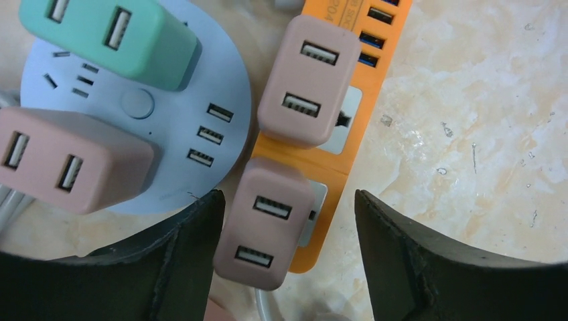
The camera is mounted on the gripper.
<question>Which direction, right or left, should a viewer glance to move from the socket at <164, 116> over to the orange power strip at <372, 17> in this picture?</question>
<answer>Right.</answer>
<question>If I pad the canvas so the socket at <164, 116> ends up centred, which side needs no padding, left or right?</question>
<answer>Right.</answer>
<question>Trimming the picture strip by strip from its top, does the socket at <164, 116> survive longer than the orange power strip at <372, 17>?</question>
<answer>Yes.</answer>
